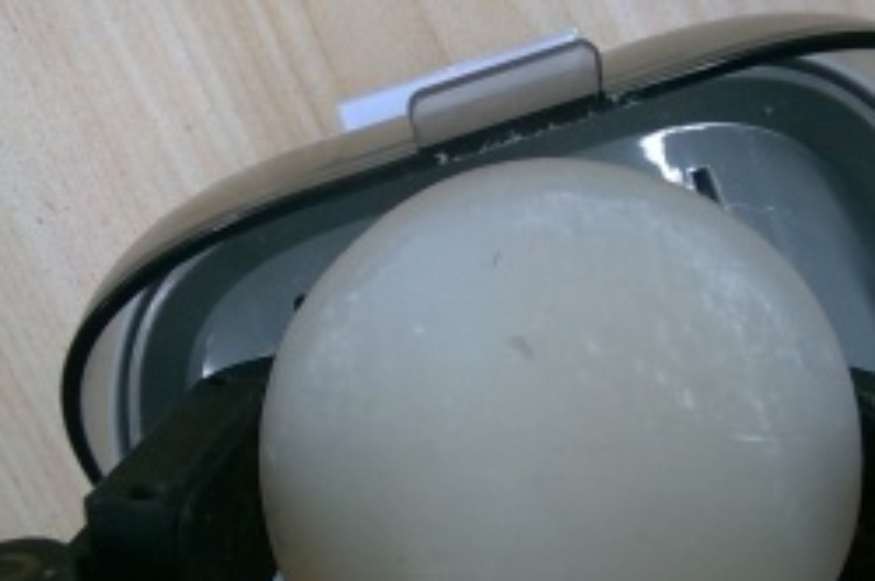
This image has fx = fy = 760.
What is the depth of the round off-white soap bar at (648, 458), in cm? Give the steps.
Real size ≈ 6.3 cm
Endpoints: (264, 458), (859, 458)
Apparent size = 859 - 264 = 595 px
Depth = focal length · real size / apparent size = 760 · 6.3 / 595 = 8.0 cm
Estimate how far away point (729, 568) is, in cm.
7.6
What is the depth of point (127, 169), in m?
0.143
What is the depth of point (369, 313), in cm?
7.6
